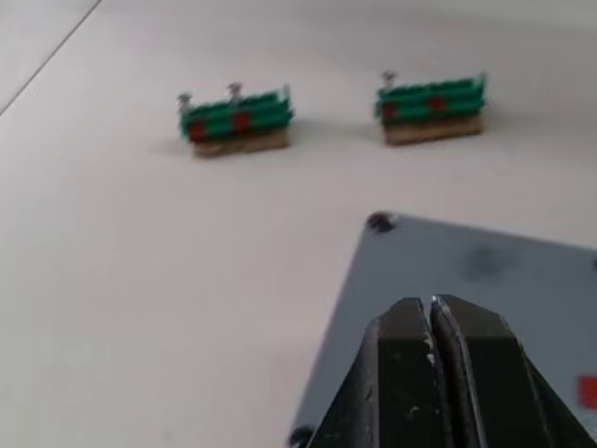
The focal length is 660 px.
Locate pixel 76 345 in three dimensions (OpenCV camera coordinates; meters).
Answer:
(-0.078, 0.043, 0.237)

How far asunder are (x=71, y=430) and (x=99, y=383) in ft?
0.06

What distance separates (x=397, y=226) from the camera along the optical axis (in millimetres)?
183

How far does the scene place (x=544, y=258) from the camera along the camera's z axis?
171mm

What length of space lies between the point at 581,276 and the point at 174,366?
0.443ft

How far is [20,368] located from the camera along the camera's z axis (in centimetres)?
23.3

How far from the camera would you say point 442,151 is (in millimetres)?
286

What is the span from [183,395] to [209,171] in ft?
0.35

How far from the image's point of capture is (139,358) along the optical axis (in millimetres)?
230

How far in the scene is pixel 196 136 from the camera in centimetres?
29.5

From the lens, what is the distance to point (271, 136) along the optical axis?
299 mm

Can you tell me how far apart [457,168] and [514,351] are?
0.21 meters

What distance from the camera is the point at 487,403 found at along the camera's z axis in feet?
0.21

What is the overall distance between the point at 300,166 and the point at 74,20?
0.18m

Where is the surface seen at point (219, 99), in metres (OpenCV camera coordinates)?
(-0.037, -0.059, 0.324)

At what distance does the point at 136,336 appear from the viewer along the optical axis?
23.6cm

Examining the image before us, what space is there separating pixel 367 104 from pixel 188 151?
0.278 feet

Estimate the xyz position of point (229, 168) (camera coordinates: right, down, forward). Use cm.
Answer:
(-2.9, -2.4, 29.1)
